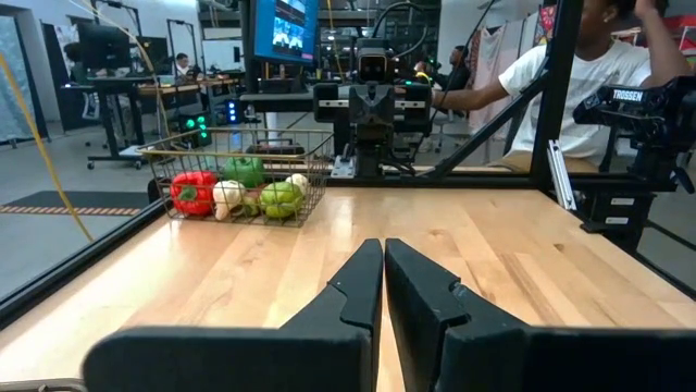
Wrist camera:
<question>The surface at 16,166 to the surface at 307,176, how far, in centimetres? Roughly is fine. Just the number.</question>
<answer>507</answer>
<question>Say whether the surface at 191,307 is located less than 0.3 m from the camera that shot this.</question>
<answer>no</answer>
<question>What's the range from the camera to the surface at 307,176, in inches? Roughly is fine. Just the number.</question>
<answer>28</answer>
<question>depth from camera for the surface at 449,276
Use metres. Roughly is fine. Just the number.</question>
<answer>0.08</answer>
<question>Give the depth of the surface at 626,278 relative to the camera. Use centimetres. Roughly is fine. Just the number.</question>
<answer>43</answer>
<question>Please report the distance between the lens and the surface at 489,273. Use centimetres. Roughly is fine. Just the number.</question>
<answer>44</answer>
